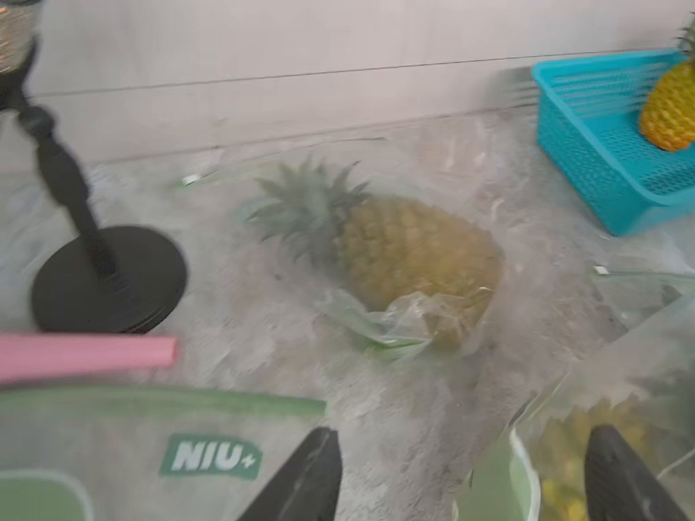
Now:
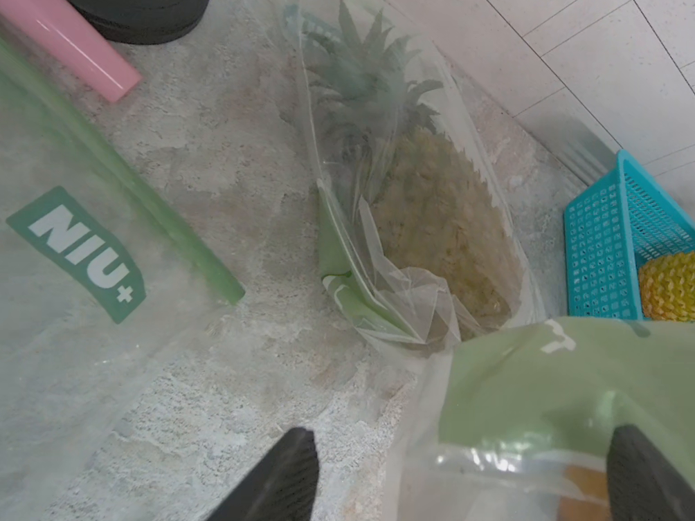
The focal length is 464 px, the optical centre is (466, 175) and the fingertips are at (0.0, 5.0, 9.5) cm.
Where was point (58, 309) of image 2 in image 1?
[222, 498]
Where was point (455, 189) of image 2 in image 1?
[396, 227]
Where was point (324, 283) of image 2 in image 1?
[373, 353]
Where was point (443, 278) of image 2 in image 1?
[419, 291]
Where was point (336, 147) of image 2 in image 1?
[320, 265]
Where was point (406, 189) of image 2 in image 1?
[367, 256]
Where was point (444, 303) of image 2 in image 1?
[427, 306]
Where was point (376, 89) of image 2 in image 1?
[310, 212]
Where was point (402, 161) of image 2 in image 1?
[352, 242]
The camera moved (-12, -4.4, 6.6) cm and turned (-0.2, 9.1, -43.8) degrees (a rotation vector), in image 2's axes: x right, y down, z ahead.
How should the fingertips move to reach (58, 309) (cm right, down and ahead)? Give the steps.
Match in image 1: (222, 498)
Lens distortion: small, but non-square pixels can throw off triangulation
Estimated depth ≈ 22.0 cm
Right of the camera ≈ -19.3 cm
Down from the camera ≈ 5.9 cm
Offset = (right, down, depth) - fingertips = (-19.3, 5.9, 22.0) - (0.0, 5.0, 9.5) = (-19.3, 0.9, 12.5) cm
Between the fingers? no
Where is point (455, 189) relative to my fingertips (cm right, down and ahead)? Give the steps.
Match in image 1: (396, 227)
Lens distortion: small
Corrected for the turn = (396, 227) rotated by (0.2, -9.1, 43.8) degrees = (308, 135)
Parallax in x = 308 - 455 = -147 px
Pixels from centre = 308 - 466 = -158 px
Depth = (focal length · move right - pixels from centre · move ahead) / parallax = (464 · (-12) - (-158) · 6.6) / (-147) = (-5568 - (-1042.8)) / (-147) = -4525.2 / (-147) = 30.8 cm
Right of the camera = (x - centre x) · depth / focal length = (455 - 466) · 30.8 / 464 = -0.7 cm
Down from the camera = (y - centre y) · depth / focal length = (189 - 175) · 30.8 / 464 = 0.9 cm
Offset = (right, down, depth) - fingertips = (-0.7, 0.9, 30.8) - (0.0, 5.0, 9.5) = (-0.7, -4.1, 21.3) cm
Between the fingers? no
